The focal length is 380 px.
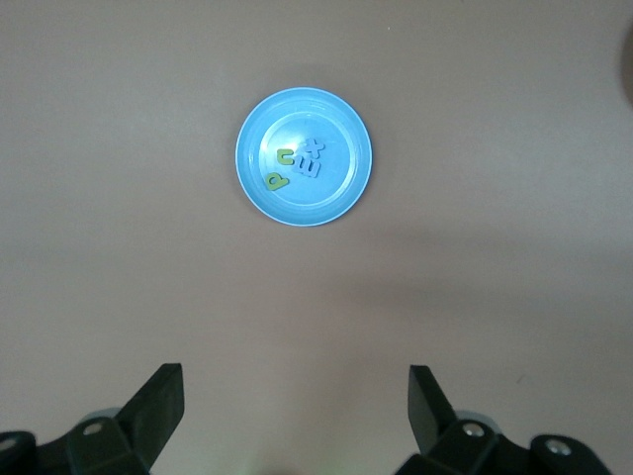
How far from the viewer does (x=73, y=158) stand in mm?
582

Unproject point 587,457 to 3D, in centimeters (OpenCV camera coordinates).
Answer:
(6.6, 5.3, 9.3)

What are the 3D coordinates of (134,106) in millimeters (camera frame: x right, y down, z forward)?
(-278, -202, 569)

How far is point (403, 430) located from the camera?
2.175 feet

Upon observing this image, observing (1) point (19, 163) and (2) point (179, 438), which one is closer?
(1) point (19, 163)

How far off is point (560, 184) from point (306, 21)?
1.500 ft

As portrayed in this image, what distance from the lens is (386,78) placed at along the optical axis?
0.56m

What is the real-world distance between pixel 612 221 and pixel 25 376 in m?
1.00

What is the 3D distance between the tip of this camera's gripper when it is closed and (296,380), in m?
0.51

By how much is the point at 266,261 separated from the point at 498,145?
0.40 m

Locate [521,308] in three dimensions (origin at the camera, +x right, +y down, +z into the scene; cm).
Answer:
(33.2, 10.9, 62.6)

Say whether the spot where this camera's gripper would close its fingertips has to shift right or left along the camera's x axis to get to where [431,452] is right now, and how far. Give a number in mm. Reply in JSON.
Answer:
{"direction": "right", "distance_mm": 38}

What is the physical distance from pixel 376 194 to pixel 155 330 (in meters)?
0.42

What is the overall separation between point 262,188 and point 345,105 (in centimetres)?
17.2

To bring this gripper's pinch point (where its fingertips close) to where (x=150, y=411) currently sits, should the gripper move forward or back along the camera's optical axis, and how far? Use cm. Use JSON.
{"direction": "back", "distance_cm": 4.2}

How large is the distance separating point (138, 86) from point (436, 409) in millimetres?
610

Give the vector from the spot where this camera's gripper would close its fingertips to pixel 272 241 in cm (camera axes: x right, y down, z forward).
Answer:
(-6.4, -6.2, 44.1)

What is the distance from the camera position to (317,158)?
0.58 meters

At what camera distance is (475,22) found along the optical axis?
550 mm

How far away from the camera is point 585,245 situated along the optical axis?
1.996ft

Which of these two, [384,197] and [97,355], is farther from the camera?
[97,355]

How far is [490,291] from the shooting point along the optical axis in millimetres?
621

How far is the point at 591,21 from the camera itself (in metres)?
0.55

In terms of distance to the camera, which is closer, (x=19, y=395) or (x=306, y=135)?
(x=306, y=135)

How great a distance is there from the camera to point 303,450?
669mm
